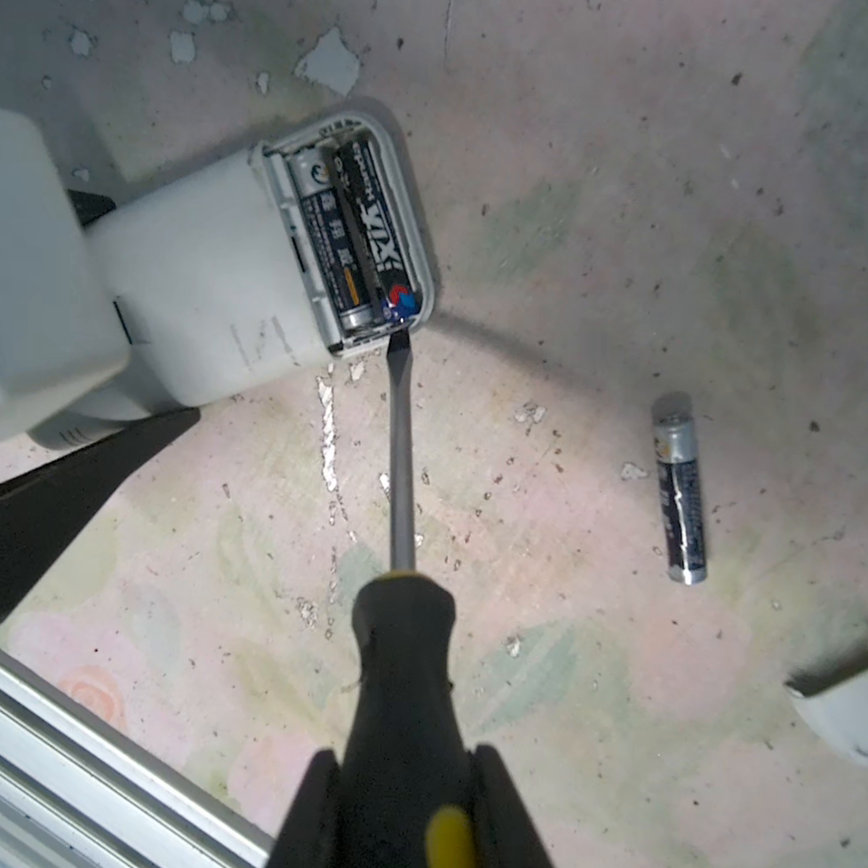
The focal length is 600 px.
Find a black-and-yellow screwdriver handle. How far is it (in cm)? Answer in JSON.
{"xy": [403, 775], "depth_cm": 7.9}
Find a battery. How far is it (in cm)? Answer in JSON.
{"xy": [356, 163], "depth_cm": 15.5}
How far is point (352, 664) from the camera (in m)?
0.201
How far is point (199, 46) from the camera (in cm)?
16.1
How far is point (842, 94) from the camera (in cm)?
13.6
